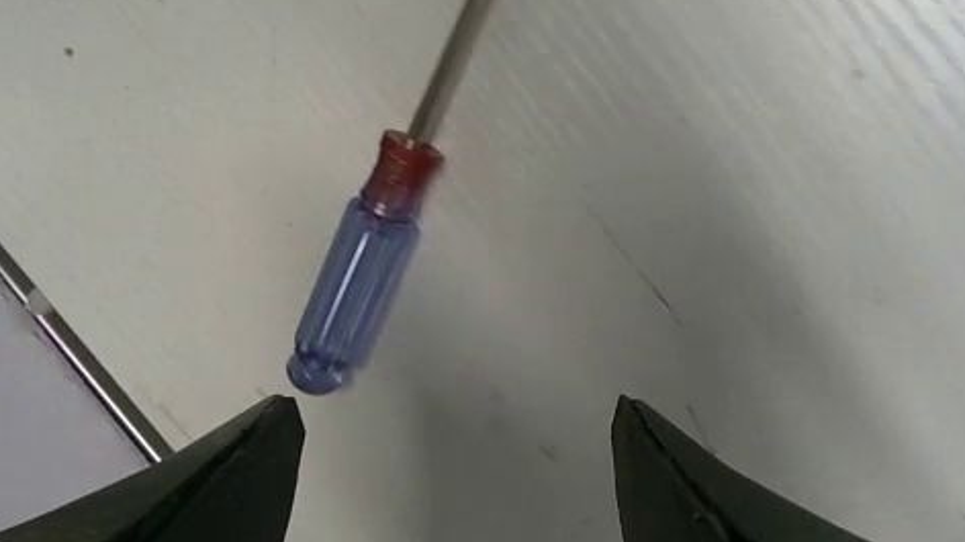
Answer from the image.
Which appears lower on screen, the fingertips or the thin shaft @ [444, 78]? the fingertips
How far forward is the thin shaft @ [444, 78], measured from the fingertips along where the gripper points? around 82 mm
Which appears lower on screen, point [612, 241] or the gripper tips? the gripper tips
